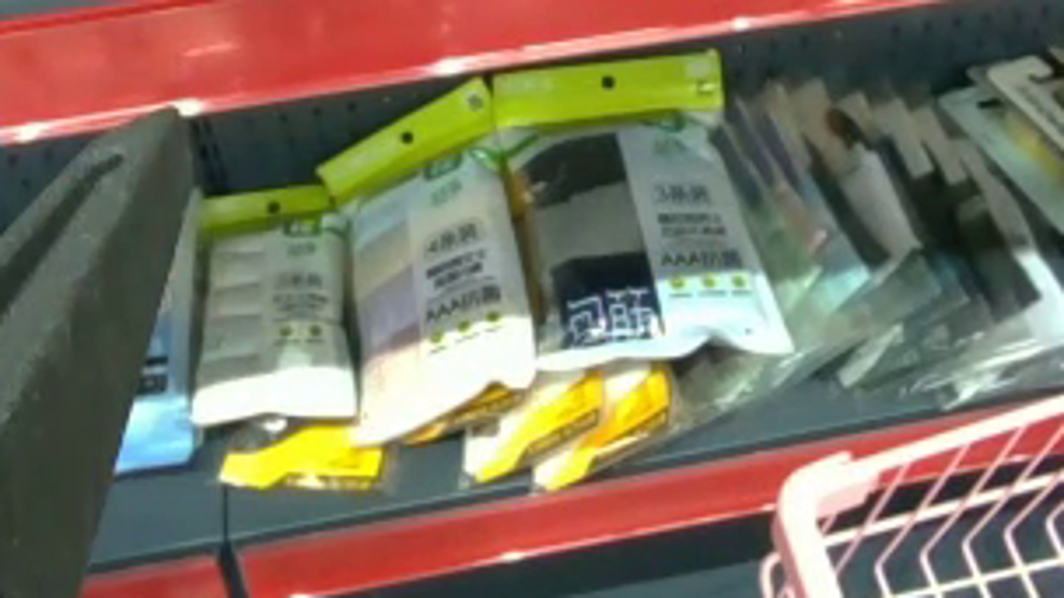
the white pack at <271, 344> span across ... 8 centimetres
